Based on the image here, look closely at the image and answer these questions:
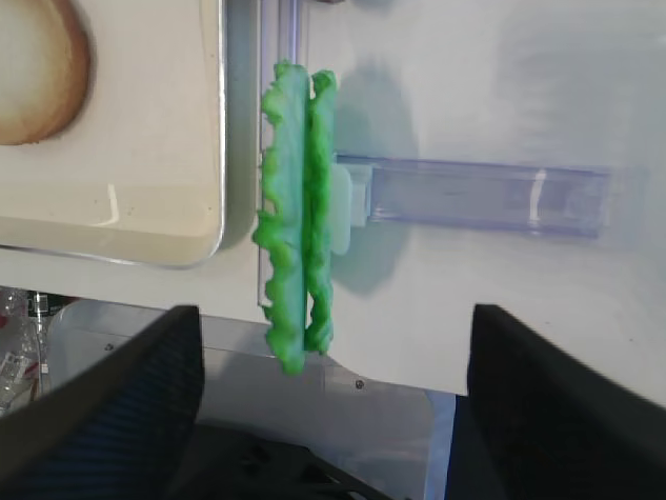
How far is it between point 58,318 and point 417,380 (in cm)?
49.1

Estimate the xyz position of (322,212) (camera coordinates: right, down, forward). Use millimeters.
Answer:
(-4, -13, 172)

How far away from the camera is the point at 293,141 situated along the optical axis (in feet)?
0.527

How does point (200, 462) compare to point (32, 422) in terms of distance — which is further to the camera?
point (200, 462)

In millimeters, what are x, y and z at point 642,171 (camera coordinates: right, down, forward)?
(145, -37, 241)

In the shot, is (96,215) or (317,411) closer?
(96,215)

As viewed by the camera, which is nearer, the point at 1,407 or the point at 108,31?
the point at 108,31

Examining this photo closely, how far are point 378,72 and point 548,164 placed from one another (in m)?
0.095

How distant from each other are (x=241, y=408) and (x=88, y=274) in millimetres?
331

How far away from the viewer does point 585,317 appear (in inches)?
10.52

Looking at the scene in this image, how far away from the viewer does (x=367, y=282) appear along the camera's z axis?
285 millimetres

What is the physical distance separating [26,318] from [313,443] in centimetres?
71.3

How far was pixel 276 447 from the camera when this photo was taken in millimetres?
576

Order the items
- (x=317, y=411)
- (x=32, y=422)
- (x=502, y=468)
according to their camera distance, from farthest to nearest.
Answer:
(x=317, y=411) → (x=502, y=468) → (x=32, y=422)

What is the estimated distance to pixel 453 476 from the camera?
58.0 centimetres

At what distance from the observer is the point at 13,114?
0.276m

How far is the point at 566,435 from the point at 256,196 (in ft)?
0.742

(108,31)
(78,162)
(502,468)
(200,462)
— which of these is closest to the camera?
(502,468)

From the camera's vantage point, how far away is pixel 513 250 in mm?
264

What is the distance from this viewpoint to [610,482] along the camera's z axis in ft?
0.212

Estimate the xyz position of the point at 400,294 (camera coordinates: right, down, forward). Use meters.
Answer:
(0.037, 0.024, 0.283)

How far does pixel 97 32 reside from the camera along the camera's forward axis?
0.892 ft

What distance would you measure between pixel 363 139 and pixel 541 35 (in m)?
0.095
